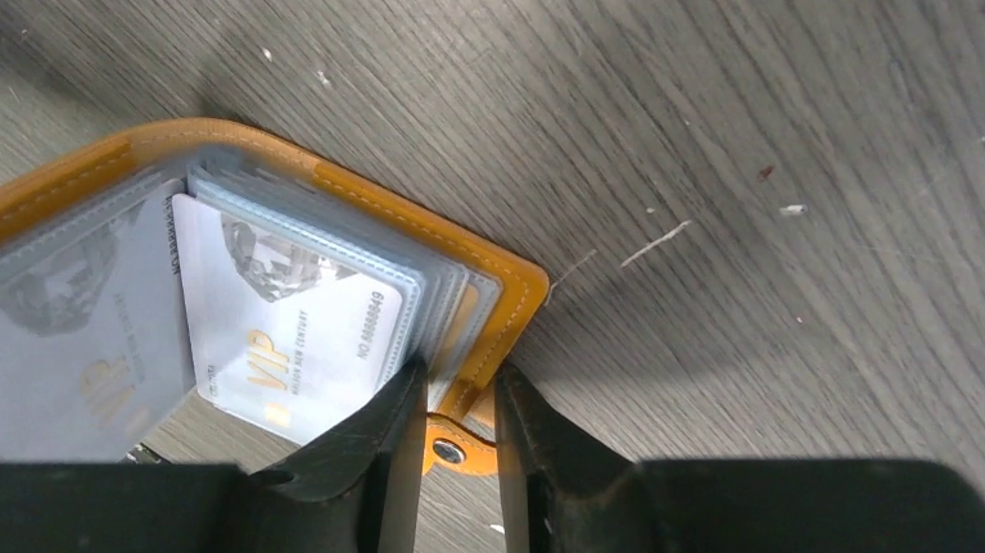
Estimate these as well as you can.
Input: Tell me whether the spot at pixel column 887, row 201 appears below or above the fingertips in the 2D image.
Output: above
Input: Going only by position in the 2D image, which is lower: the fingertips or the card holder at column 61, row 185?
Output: the fingertips
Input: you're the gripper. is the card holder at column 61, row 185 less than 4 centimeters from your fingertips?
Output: no
